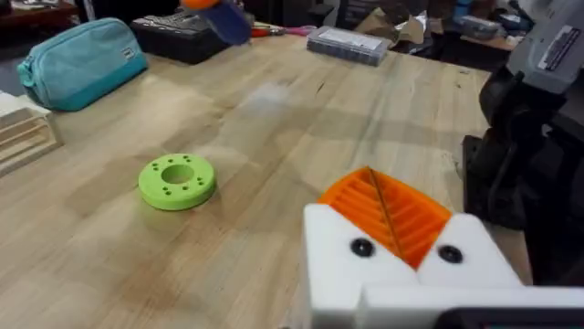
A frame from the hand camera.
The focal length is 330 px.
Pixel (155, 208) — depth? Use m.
About 0.379 m.
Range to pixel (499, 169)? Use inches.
About 17.0 in.
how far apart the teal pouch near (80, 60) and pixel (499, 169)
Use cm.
About 63.8 cm.
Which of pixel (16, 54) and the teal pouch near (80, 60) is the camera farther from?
Pixel (16, 54).
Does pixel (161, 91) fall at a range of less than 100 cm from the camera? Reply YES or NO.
YES.
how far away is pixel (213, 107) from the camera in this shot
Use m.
About 0.576 m.
